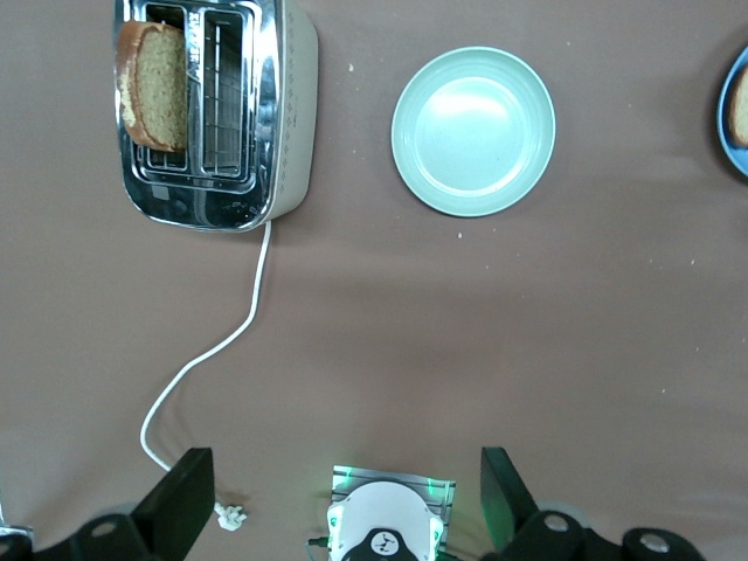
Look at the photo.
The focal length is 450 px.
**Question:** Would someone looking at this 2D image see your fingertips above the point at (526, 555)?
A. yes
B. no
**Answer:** A

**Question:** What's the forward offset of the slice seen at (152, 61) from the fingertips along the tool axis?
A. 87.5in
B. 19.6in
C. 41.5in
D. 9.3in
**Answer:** D

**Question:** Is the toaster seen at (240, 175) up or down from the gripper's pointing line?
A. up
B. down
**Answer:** A

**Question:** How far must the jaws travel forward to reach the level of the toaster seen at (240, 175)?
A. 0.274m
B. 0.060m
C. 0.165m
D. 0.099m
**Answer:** A

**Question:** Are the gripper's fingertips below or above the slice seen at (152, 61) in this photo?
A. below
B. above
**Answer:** A

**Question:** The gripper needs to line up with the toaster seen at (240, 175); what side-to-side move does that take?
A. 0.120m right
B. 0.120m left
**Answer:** B

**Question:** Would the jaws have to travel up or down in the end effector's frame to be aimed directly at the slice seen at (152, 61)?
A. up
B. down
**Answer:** A

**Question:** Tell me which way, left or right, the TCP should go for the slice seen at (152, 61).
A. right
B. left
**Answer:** B

